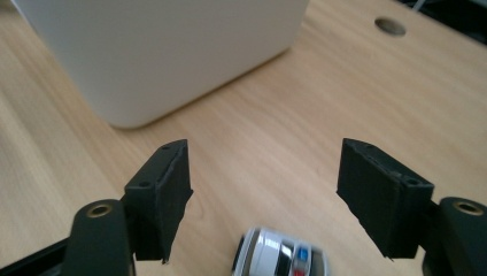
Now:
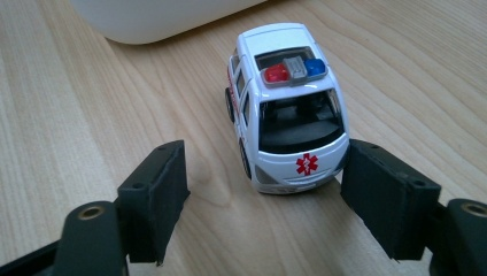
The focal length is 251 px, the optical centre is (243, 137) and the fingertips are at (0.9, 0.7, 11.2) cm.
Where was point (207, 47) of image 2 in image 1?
[178, 126]
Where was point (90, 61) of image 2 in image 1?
[100, 140]
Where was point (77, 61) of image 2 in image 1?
[91, 141]
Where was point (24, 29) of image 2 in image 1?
[45, 120]
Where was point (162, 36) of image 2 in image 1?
[153, 116]
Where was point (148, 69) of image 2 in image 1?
[142, 143]
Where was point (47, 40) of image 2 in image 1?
[65, 127]
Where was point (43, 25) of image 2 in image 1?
[59, 116]
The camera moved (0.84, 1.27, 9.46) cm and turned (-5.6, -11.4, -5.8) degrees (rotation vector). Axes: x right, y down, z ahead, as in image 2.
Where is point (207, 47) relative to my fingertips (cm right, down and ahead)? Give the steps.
Match in image 1: (178, 126)
Lens distortion: small
Corrected for the turn = (178, 126) rotated by (5.6, 11.4, 5.8) degrees = (232, 98)
Parallax in y = 98 - 47 = 51 px
Pixels from centre = 98 - 137 = -39 px
Depth = (focal length × move down - pixels from centre × move ahead) / parallax = (251 × 1.27 - (-39) × 9.46) / 51 = (318.77 - (-368.94)) / 51 = 687.71 / 51 = 13.5 cm
Right of the camera = (x - centre x) × depth / focal length = (207 - 243) × 13.5 / 251 = -1.9 cm
Down from the camera = (y - centre y) × depth / focal length = (47 - 137) × 13.5 / 251 = -4.8 cm
Offset = (right, down, depth) - fingertips = (-1.9, -4.8, 13.5) - (0.9, 0.7, 11.2) = (-2.8, -5.5, 2.3) cm
Between the fingers? no
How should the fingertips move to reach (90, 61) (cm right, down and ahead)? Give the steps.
Match in image 1: (100, 140)
Lens distortion: small
Corrected for the turn = (100, 140) rotated by (5.6, 11.4, 5.8) degrees = (161, 105)
Parallax in x = 161 - 90 = 71 px
Pixels from centre = 161 - 243 = -82 px
Depth = (focal length × move right - pixels from centre × move ahead) / parallax = (251 × 0.84 - (-82) × 9.46) / 71 = (210.84 - (-775.72)) / 71 = 986.56 / 71 = 13.9 cm
Right of the camera ≈ -8.6 cm
Down from the camera ≈ -4.3 cm
Offset = (right, down, depth) - fingertips = (-8.6, -4.3, 13.9) - (0.9, 0.7, 11.2) = (-9.5, -5.0, 2.7) cm
Between the fingers? no
